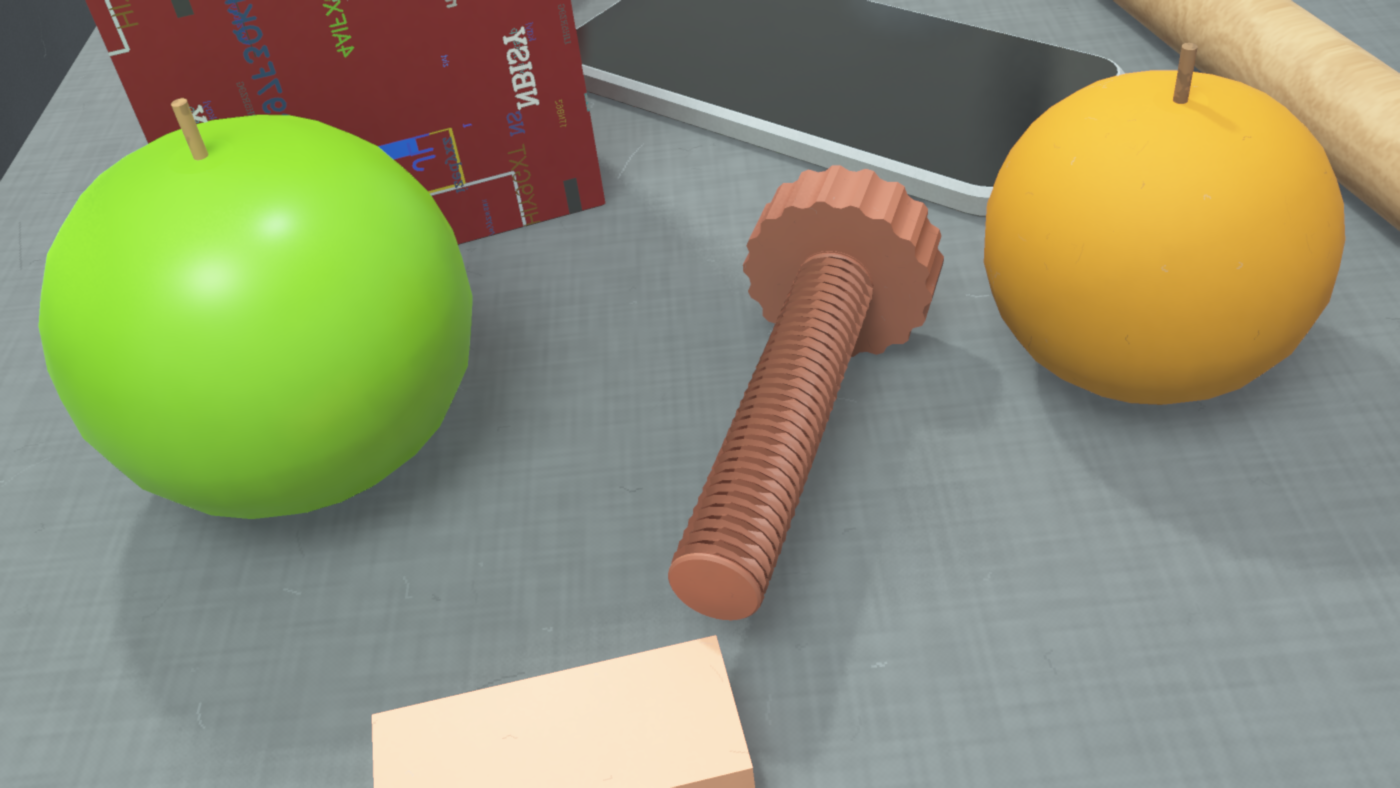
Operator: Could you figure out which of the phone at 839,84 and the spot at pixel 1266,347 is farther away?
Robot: The phone at 839,84
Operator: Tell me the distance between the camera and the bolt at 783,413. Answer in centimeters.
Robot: 22.4cm
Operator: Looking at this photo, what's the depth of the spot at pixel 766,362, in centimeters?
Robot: 23.5cm
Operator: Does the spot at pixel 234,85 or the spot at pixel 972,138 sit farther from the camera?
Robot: The spot at pixel 972,138
